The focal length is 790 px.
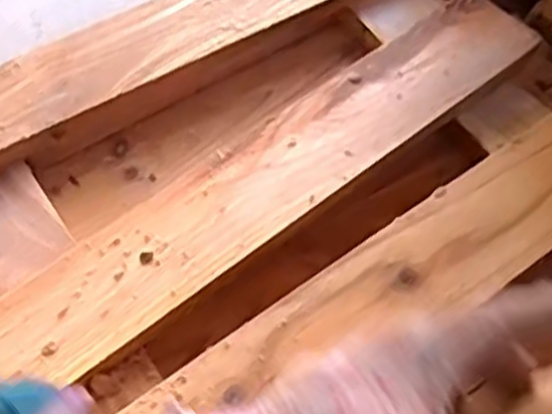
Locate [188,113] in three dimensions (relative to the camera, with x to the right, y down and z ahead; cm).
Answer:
(-6.6, -7.0, 58.9)

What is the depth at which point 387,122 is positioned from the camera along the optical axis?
545mm

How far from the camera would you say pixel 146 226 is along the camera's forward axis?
48.8cm

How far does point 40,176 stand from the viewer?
0.544 m

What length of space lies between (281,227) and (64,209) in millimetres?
157

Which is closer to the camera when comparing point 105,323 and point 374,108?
point 105,323

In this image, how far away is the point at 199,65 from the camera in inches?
22.61

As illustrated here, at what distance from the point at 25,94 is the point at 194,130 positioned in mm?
124

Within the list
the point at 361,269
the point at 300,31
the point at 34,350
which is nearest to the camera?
the point at 34,350

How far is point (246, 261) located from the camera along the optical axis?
48.5 cm

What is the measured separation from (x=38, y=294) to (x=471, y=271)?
0.860ft

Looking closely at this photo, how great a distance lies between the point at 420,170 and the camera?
0.586 metres

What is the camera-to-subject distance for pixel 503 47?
58.6 cm

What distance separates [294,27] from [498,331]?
1.159ft

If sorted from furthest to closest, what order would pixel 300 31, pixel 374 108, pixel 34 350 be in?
pixel 300 31, pixel 374 108, pixel 34 350

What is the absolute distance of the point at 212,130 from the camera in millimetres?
582

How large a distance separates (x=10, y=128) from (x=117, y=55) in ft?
0.317

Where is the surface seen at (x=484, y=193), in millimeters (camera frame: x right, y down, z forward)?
(132, -9, 523)

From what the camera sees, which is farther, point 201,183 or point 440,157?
point 440,157

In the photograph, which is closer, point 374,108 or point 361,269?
point 361,269

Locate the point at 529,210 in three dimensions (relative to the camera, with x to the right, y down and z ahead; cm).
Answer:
(15.9, 0.2, 52.0)

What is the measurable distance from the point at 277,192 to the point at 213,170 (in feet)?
0.148

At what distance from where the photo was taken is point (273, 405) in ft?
1.011
